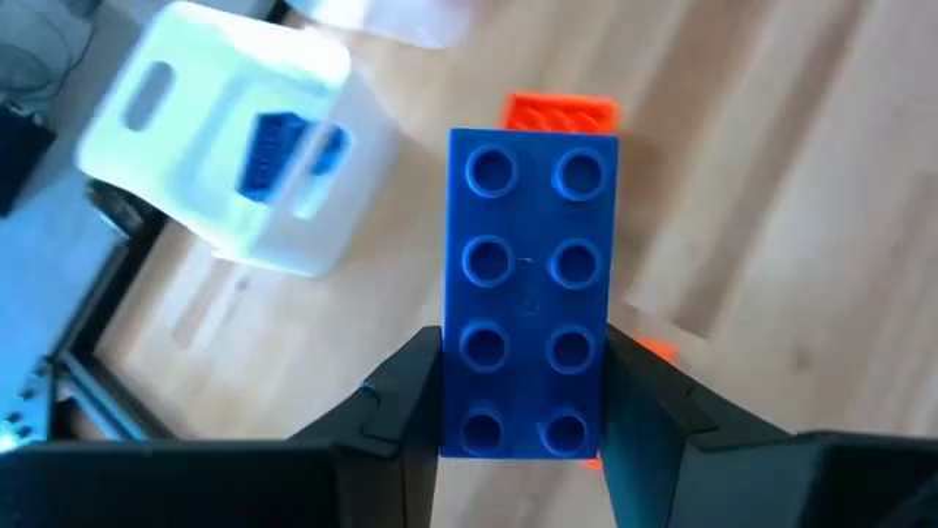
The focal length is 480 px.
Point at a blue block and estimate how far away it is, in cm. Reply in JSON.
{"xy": [531, 279], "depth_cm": 8.9}
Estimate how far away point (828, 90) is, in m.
0.244
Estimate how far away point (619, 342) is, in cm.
9.5
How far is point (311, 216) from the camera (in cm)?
28.2
